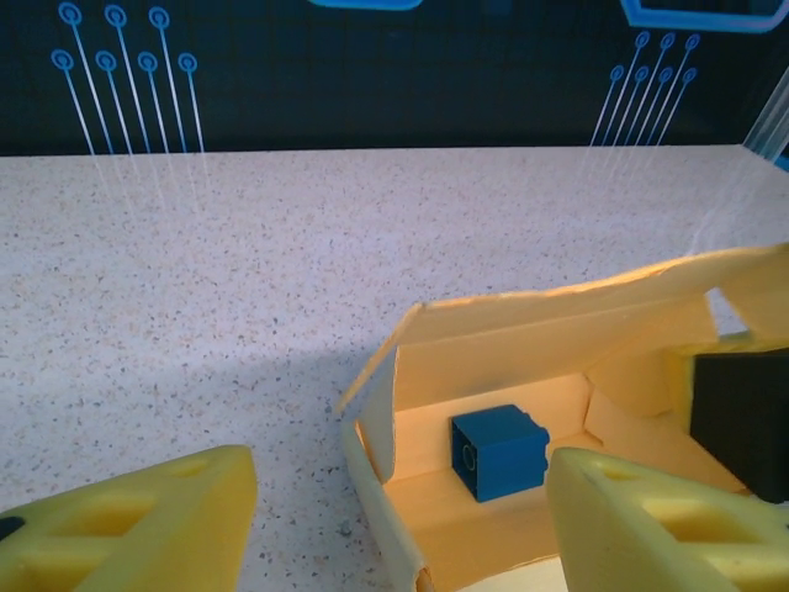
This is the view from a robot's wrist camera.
> If the blue cube at <499, 459> should be pushed away from the dark block at <741, 389>, do the fingers go on its left or right side in the camera image?
right
> Which direction, right or left, would the dark block at <741, 389> travel in this view if relocated to the gripper's other side?
left
